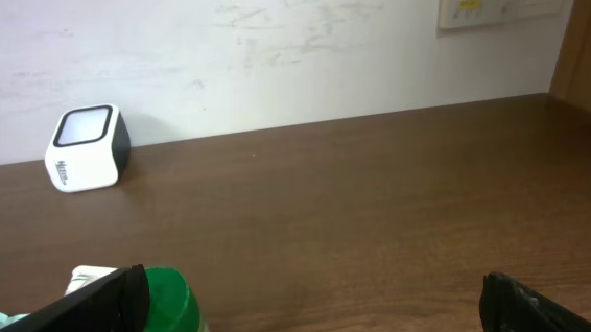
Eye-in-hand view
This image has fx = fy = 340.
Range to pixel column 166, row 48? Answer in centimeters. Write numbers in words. fifty-five centimetres
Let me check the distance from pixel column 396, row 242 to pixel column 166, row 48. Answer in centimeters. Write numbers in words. forty-six centimetres
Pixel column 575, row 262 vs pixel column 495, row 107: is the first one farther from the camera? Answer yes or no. no
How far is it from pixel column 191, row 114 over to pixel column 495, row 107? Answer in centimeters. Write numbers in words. fifty-six centimetres
